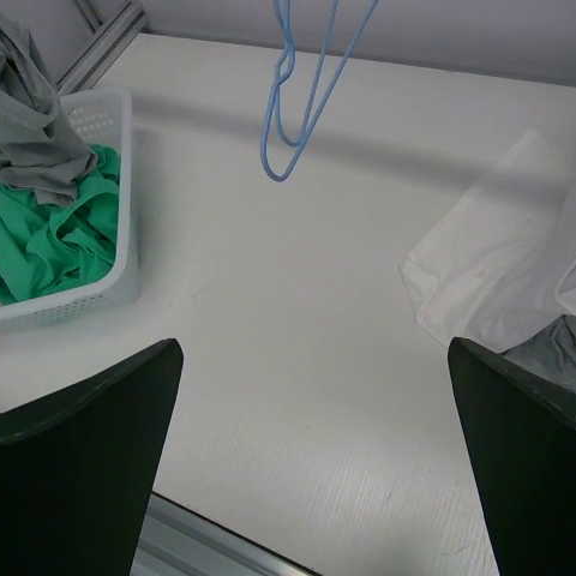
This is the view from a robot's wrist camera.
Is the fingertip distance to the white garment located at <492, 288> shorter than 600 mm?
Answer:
Yes.
